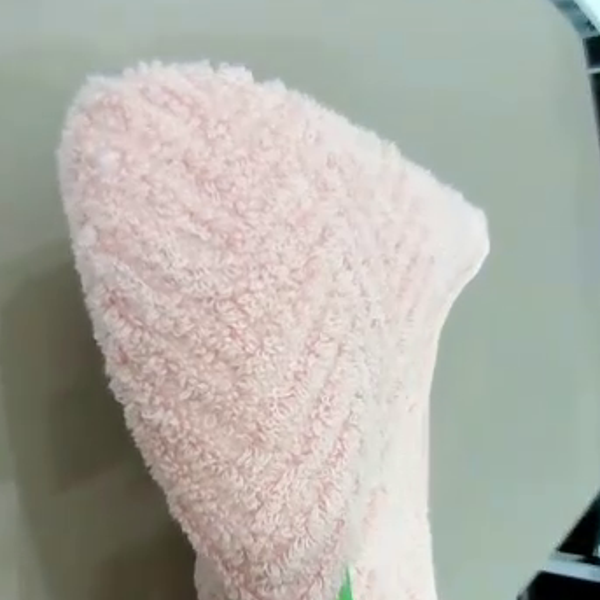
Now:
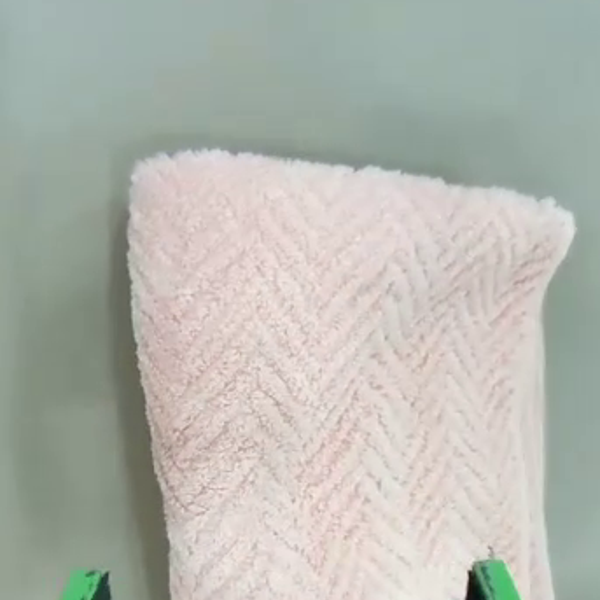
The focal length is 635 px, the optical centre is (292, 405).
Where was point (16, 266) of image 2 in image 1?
out of view
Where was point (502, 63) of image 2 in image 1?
out of view
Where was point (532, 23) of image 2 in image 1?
out of view
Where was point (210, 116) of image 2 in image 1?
out of view
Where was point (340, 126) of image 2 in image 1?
out of view
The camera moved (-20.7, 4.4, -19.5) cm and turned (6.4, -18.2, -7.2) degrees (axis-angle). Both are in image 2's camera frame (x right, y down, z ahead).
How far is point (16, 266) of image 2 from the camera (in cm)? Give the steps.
In image 1: out of view, so can't triangulate
Depth by eye ≈ 22.7 cm
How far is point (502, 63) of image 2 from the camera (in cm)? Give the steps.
In image 1: out of view, so can't triangulate
Depth by eye ≈ 35.7 cm
